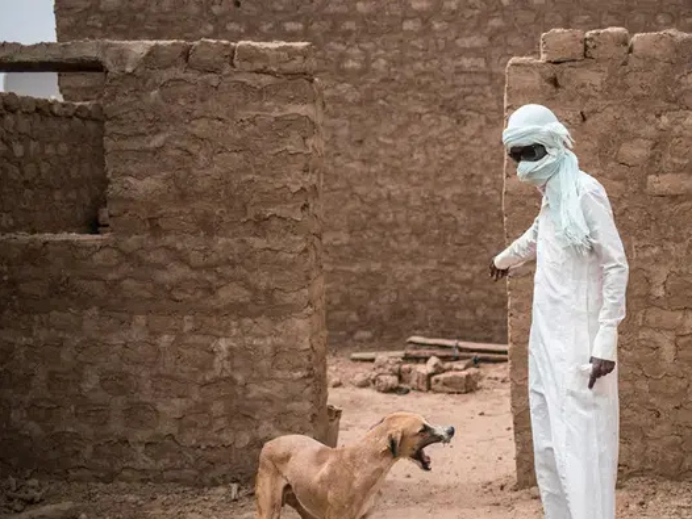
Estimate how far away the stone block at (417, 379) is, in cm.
906.2
